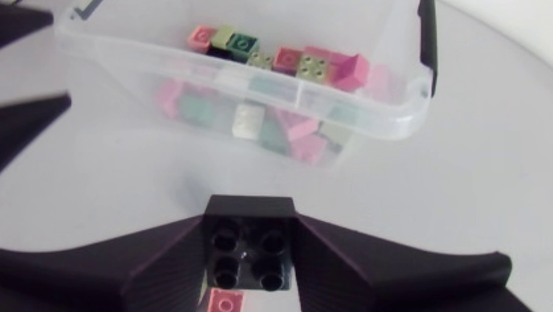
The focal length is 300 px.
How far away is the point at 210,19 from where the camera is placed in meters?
0.351

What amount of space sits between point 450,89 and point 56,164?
548 mm

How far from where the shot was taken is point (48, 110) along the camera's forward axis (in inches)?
4.58

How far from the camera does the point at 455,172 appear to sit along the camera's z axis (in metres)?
0.314

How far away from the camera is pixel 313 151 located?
27.6 cm

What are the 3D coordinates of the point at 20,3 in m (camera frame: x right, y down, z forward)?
(-0.666, -0.397, 0.493)

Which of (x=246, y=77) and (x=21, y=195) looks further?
(x=21, y=195)

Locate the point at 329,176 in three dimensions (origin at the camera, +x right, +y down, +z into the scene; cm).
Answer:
(5.6, 2.2, 31.7)

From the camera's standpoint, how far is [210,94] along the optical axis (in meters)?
0.218

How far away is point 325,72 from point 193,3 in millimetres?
186

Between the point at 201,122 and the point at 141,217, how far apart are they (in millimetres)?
126

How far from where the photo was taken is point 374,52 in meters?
0.314

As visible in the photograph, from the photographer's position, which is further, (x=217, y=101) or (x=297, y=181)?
(x=297, y=181)

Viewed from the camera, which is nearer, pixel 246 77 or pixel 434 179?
pixel 246 77

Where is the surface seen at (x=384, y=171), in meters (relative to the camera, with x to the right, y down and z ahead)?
(0.120, 0.017, 0.318)

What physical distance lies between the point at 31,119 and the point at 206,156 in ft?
0.736

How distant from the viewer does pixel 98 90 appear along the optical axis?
367mm

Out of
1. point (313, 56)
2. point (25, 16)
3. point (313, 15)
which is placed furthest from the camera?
point (313, 56)

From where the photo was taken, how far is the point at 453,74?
14.30 inches

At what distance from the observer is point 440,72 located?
364mm

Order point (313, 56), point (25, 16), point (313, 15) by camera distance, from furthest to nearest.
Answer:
point (313, 56) > point (313, 15) > point (25, 16)

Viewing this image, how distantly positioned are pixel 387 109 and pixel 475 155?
26.5cm

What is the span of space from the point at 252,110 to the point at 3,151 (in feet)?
0.555
